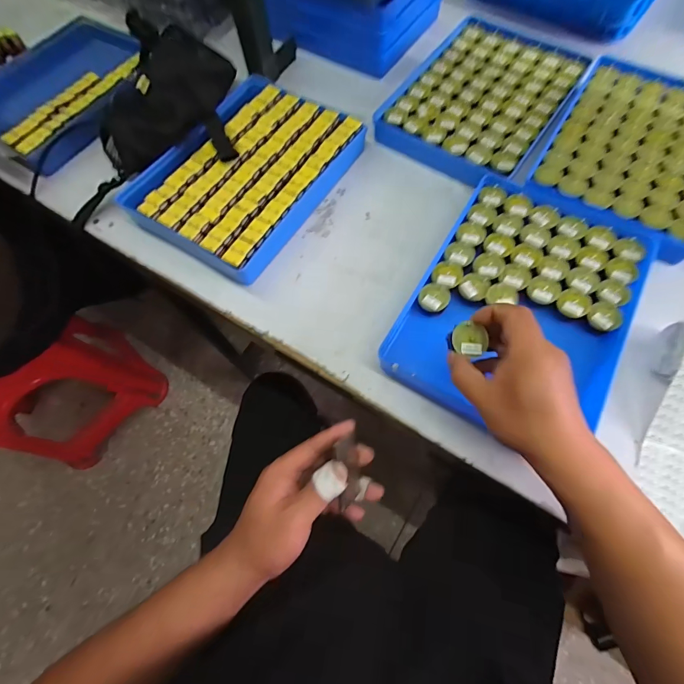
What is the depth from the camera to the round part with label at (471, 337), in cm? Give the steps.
Edges: (450, 339), (488, 339)
Actual span parallel to the image plane: about 3.7 cm
Span in pixels = 488 - 450 = 38 px
Focal length: about 360 px
Depth = focal length * actual span / span in pixels = 360 * 3.7 / 38 = 35.1 cm
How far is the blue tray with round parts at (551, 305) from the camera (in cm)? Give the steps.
Edges: (556, 203), (477, 425)
Actual span parallel to the image plane: about 28.8 cm
Span in pixels = sqrt((556 - 477)^2 + (425 - 203)^2) = 236 px
Depth = focal length * actual span / span in pixels = 360 * 28.8 / 236 = 43.9 cm
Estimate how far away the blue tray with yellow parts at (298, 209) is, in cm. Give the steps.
Edges: (266, 80), (141, 228)
Actual span parallel to the image plane: about 28.6 cm
Span in pixels = sqrt((266 - 141)^2 + (228 - 80)^2) = 194 px
Depth = focal length * actual span / span in pixels = 360 * 28.6 / 194 = 53.1 cm
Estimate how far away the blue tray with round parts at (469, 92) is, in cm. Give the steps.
Edges: (375, 137), (590, 60)
Actual span parallel to the image plane: about 36.7 cm
Span in pixels = sqrt((590 - 375)^2 + (137 - 60)^2) = 228 px
Depth = focal length * actual span / span in pixels = 360 * 36.7 / 228 = 57.9 cm
